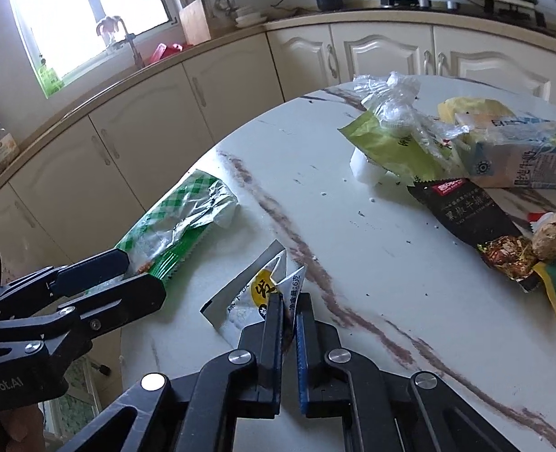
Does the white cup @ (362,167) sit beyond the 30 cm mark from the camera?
no
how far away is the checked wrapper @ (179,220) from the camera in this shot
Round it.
18 cm
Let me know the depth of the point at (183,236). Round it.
17 cm
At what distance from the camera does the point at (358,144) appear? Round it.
16 cm
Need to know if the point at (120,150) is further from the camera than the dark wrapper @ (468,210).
yes
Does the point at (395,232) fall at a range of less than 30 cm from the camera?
yes
